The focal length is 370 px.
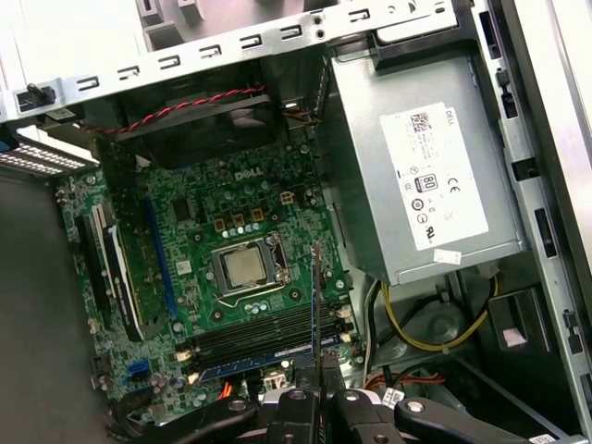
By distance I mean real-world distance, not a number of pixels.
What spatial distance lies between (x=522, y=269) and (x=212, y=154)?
234mm

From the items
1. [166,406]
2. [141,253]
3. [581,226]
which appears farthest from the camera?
[166,406]

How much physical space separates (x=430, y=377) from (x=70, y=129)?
33.6 cm

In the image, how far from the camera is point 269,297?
13.50 inches

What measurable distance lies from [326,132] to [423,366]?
0.23 metres

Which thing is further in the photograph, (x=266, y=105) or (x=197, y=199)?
(x=197, y=199)

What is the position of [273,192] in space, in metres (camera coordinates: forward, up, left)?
(0.347, 0.031, 0.020)

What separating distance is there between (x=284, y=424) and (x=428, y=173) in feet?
0.52

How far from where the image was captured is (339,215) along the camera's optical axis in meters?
0.34

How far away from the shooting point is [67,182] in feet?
1.13

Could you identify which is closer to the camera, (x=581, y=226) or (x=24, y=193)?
(x=581, y=226)

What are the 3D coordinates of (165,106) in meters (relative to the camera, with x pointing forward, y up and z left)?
(0.205, 0.067, 0.072)

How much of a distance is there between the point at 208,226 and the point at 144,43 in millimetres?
187

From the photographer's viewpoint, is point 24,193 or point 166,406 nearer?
point 24,193

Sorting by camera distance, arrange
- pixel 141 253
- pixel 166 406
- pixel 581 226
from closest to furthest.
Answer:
1. pixel 581 226
2. pixel 141 253
3. pixel 166 406

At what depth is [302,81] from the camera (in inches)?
9.83

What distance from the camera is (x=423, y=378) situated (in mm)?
308

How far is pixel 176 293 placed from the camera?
0.34m

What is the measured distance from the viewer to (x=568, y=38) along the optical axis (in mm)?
190

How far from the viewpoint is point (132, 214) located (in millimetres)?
303

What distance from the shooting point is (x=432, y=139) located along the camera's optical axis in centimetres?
20.6

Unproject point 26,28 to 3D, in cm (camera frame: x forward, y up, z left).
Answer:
(35.8, 19.5, 26.4)

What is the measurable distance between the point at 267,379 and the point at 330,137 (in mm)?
211
